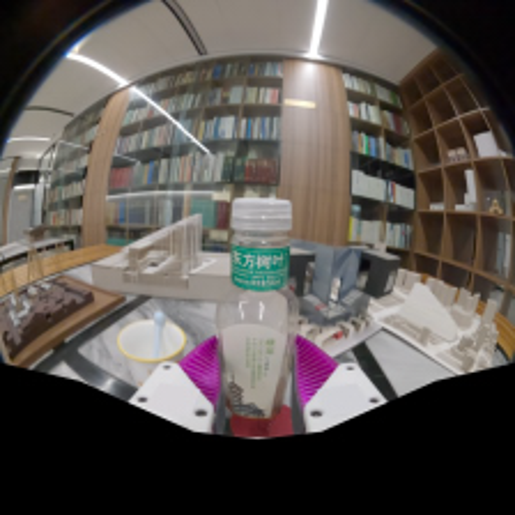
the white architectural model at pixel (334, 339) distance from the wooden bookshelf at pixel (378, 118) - 256.6 cm
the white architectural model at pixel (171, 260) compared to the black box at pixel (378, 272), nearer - The black box
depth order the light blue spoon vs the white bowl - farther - The light blue spoon
